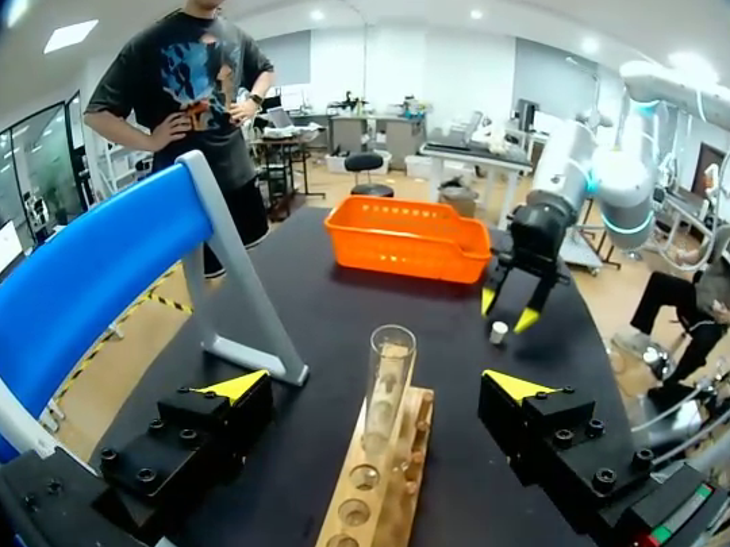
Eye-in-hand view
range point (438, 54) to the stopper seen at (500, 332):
521 cm
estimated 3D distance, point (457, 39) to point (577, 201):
514 cm
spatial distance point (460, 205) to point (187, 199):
232 cm
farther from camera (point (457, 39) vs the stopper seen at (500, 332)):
point (457, 39)
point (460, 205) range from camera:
226 cm
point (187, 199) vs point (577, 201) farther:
point (577, 201)
